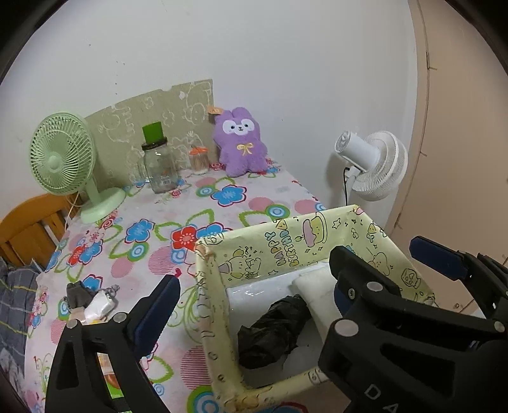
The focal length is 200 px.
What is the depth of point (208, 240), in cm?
18.6
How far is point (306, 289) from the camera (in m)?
0.193
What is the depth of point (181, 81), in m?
0.436
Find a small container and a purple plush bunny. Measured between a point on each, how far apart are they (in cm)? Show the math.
Small container: at (198, 155), depth ≈ 51.7 cm
Purple plush bunny: at (237, 137), depth ≈ 49.0 cm
Offset in the image plane ≈ 11.9 cm
Depth offset = 51.7 - 49.0 = 2.7 cm
Straight-line distance = √(offset in the image plane² + depth offset²) = √(11.9² + 2.7²) = 12.2 cm
